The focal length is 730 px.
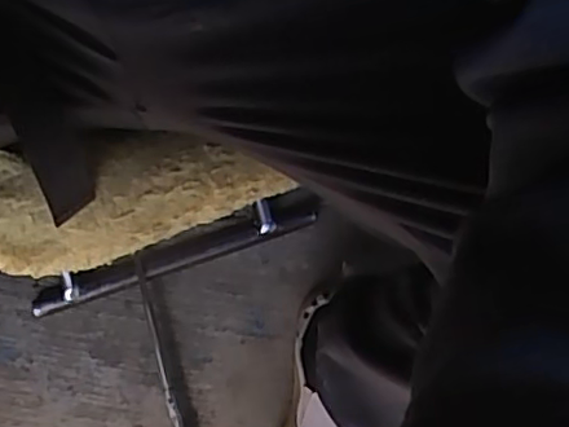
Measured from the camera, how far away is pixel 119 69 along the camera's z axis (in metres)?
0.389

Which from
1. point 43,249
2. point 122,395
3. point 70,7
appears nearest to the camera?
point 70,7

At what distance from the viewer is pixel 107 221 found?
47.3cm

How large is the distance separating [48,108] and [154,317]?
316 mm

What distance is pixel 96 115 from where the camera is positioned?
41.8 centimetres

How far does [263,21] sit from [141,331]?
0.392m

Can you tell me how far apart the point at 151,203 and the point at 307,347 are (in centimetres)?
20.6

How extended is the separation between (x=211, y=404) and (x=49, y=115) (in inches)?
13.85

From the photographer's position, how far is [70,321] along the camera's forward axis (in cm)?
67.5

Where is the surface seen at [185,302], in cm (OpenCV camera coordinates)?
(-9.7, 8.7, 69.7)

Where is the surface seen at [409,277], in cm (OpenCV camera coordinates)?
(8.5, 4.6, 50.8)

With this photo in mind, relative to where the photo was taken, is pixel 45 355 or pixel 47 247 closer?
pixel 47 247

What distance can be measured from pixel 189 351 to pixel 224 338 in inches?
1.40

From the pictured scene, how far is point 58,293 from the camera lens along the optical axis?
0.676 meters

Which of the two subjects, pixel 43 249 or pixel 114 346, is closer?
pixel 43 249

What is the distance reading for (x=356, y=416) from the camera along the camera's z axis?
0.569 meters

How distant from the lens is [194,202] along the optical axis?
491 millimetres

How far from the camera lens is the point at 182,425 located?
0.633m

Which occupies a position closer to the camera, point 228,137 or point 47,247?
point 228,137

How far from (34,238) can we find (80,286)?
0.210 meters

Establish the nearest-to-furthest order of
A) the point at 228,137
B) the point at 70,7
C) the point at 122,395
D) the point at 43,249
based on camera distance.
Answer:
the point at 70,7 < the point at 228,137 < the point at 43,249 < the point at 122,395

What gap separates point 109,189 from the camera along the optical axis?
470mm

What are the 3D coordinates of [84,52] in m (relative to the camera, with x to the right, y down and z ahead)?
(-0.103, -0.080, 0.382)
